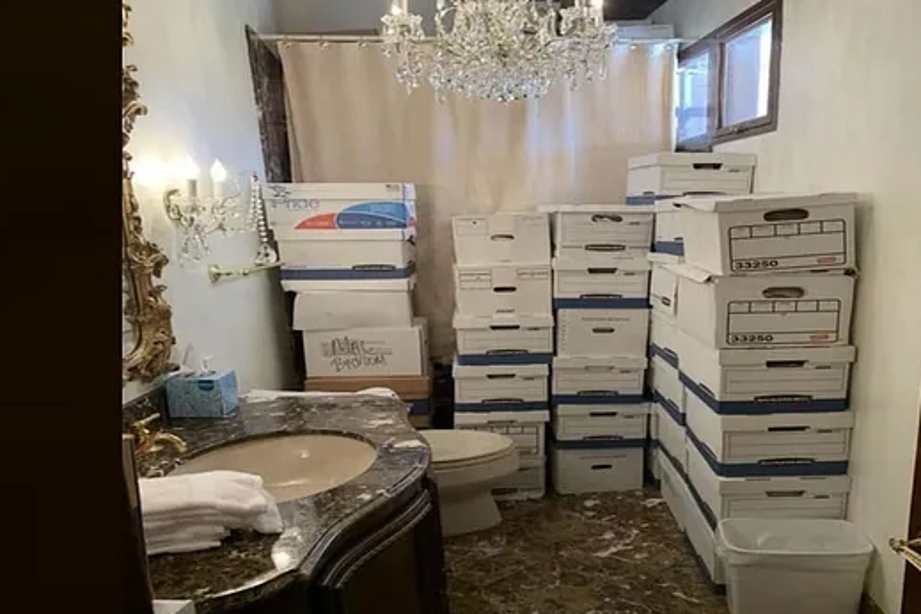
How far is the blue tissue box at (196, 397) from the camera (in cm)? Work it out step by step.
Opposite edges: (165, 396), (238, 394)
Physical size ≈ 19.9 cm
Apparent size = sqrt((238 - 165)^2 + (396 - 394)^2) = 73 px
Focal length ≈ 700 px
Distance from the camera = focal length * physical size / apparent size = 700 * 19.9 / 73 = 190.8 cm
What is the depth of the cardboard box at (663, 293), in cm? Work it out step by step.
Opposite edges: (664, 262), (663, 315)
Physical size ≈ 21.7 cm
Apparent size = sqrt((664 - 663)^2 + (315 - 262)^2) = 53 px
Distance from the camera = focal length * physical size / apparent size = 700 * 21.7 / 53 = 286.6 cm
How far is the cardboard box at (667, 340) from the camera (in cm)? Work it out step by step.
Opposite edges: (651, 312), (676, 368)
Physical size ≈ 25.5 cm
Apparent size = sqrt((676 - 651)^2 + (368 - 312)^2) = 61 px
Distance from the camera = focal length * physical size / apparent size = 700 * 25.5 / 61 = 292.6 cm
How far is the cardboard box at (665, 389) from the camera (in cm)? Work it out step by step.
Opposite edges: (656, 354), (677, 421)
Physical size ≈ 29.7 cm
Apparent size = sqrt((677 - 656)^2 + (421 - 354)^2) = 70 px
Distance from the camera = focal length * physical size / apparent size = 700 * 29.7 / 70 = 297.0 cm
